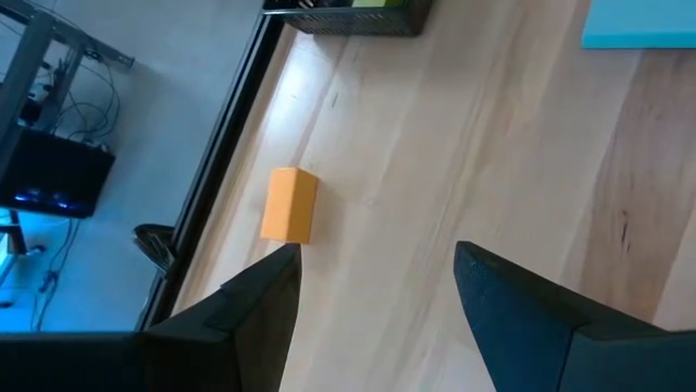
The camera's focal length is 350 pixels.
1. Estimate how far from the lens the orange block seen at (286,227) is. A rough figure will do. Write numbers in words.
twenty-eight centimetres
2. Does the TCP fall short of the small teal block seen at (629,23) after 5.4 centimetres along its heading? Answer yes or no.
yes
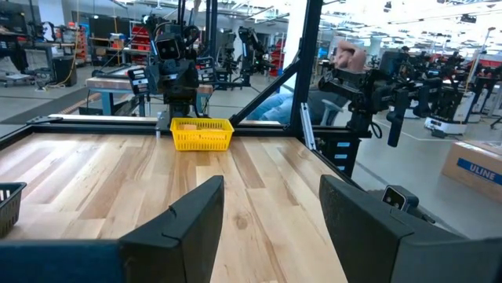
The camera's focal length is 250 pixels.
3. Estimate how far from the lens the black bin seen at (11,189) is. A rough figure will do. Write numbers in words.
thirty-three centimetres
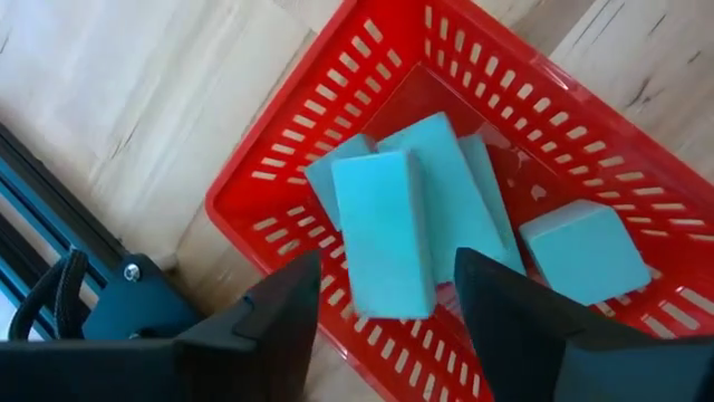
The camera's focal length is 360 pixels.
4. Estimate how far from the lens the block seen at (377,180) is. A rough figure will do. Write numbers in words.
twelve centimetres
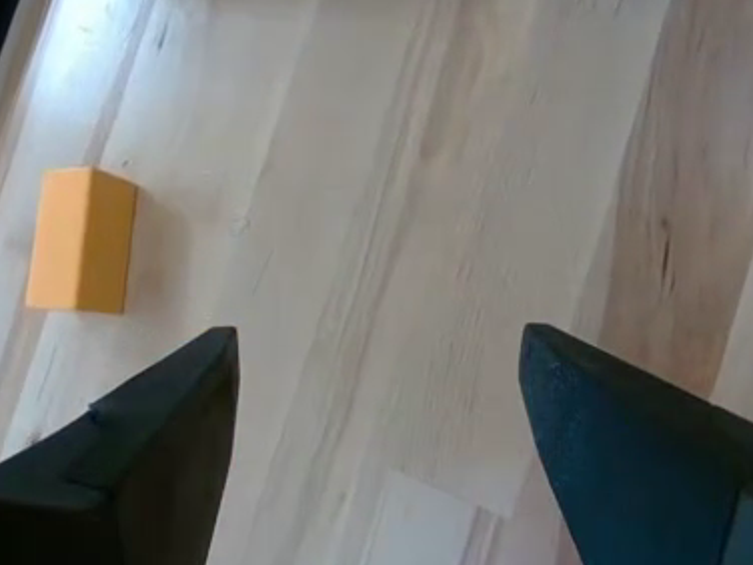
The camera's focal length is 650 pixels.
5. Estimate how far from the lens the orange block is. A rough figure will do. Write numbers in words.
twenty-seven centimetres
